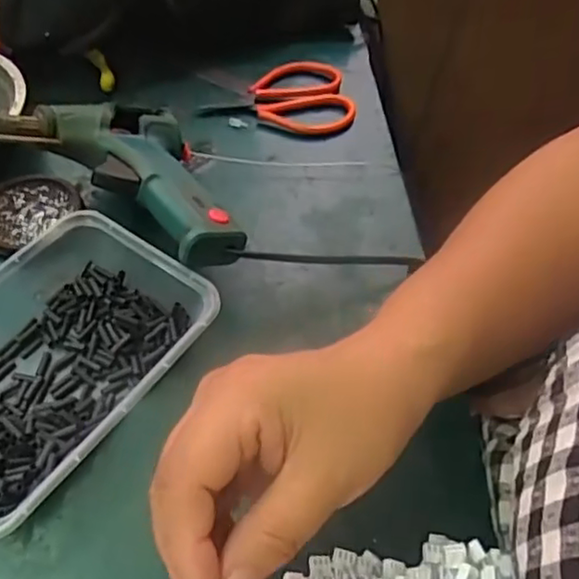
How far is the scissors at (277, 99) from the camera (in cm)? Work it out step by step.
Edge pixels: (203, 106), (339, 134)
Actual size across the line of sight: about 10.7 cm
Size in pixels = sqrt((339 - 203)^2 + (134 - 106)^2) = 139 px
Focal length: about 630 px
Distance = focal length * actual size / size in pixels = 630 * 10.7 / 139 = 48.5 cm
